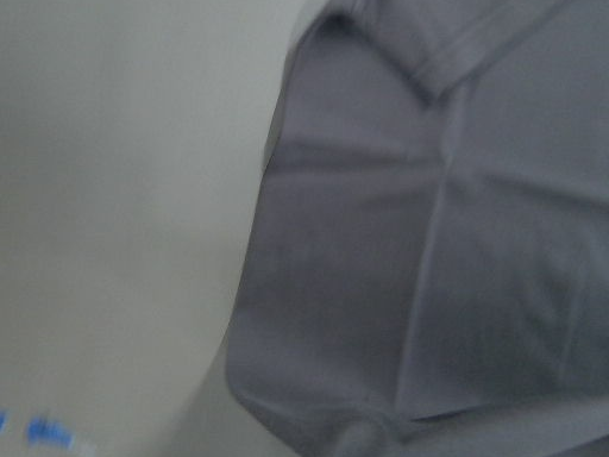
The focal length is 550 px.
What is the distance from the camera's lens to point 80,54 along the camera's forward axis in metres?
0.310

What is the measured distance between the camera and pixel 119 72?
0.313 metres

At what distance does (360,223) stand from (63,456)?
0.701 ft

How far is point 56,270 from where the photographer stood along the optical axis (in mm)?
306

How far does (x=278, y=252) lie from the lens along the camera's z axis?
327 millimetres

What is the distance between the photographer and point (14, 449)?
0.300 metres

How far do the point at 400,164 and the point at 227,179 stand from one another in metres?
0.105

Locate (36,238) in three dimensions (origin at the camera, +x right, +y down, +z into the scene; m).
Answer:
(-0.150, 0.006, 0.304)

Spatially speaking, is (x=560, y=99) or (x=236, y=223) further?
(x=560, y=99)

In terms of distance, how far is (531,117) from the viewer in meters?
0.355

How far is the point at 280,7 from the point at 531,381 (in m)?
0.275

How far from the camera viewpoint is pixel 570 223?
0.358m

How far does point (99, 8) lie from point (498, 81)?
0.246 meters

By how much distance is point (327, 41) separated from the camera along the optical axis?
13.17 inches

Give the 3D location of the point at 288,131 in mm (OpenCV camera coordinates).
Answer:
(-10, -58, 329)

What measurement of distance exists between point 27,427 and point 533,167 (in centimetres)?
33.6

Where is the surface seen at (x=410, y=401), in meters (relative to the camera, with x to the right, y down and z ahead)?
(0.063, 0.103, 0.334)

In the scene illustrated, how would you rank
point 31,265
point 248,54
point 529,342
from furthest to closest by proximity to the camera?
point 529,342 → point 248,54 → point 31,265

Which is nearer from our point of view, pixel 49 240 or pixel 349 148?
pixel 49 240

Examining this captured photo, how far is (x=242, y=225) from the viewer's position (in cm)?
32.3

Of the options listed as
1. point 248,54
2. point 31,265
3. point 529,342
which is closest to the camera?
point 31,265

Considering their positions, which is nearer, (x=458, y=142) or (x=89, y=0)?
(x=89, y=0)
